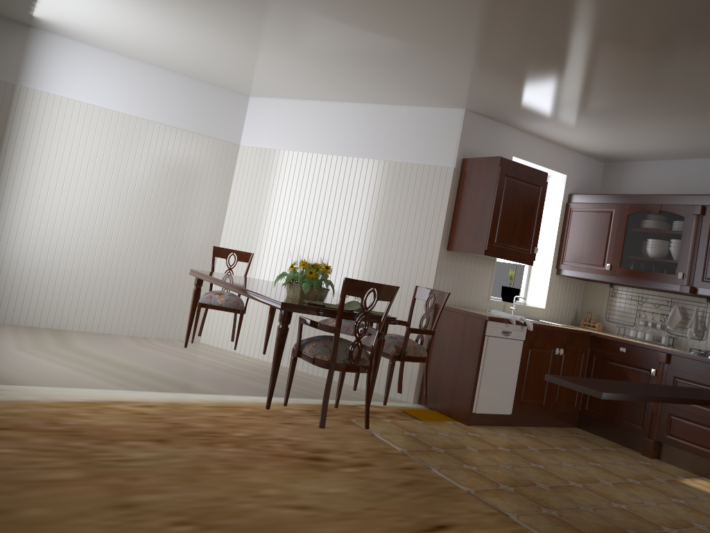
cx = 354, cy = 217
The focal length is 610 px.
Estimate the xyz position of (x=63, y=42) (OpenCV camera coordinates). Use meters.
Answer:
(-2.47, -1.48, 5.20)

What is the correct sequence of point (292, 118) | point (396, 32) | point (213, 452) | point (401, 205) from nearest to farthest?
point (213, 452)
point (396, 32)
point (401, 205)
point (292, 118)

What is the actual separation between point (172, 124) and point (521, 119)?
314 centimetres

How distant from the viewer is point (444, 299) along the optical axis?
404cm

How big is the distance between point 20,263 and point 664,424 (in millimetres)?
5218

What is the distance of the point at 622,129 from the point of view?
16.0 feet

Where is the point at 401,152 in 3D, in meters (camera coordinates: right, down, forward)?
(0.40, -0.56, 5.31)

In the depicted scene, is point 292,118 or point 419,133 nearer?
point 419,133

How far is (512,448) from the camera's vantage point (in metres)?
4.06

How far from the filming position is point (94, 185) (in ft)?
17.6

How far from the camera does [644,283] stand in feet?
16.5

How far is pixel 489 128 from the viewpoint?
17.3ft

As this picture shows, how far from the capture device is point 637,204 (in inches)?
204

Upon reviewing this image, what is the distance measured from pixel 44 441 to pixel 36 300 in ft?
9.12

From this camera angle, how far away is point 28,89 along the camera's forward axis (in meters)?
5.06

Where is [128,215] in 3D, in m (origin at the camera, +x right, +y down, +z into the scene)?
(-2.04, -0.02, 5.52)

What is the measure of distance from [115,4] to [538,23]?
110 inches

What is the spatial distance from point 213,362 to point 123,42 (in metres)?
2.74

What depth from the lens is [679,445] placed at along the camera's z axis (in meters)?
4.41

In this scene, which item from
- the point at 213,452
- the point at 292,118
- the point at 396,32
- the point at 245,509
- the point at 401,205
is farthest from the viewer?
the point at 292,118

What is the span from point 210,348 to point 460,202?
266 cm

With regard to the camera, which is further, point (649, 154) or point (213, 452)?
point (649, 154)

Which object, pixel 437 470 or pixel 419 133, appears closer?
pixel 437 470
